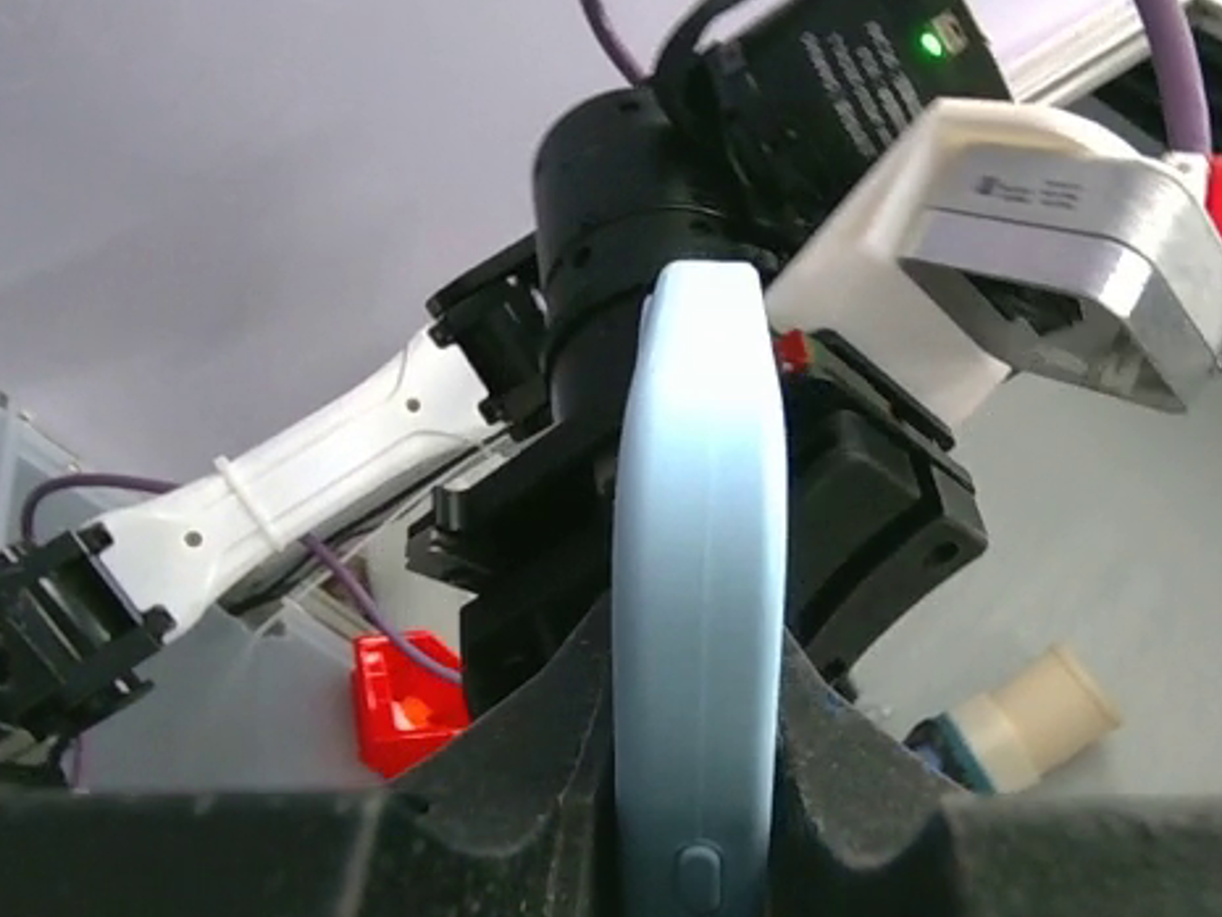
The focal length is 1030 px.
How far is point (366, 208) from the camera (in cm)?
70.3
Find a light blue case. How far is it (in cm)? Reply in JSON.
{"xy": [705, 466], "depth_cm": 8.4}
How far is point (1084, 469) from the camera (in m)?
2.905
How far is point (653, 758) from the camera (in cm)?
8.5
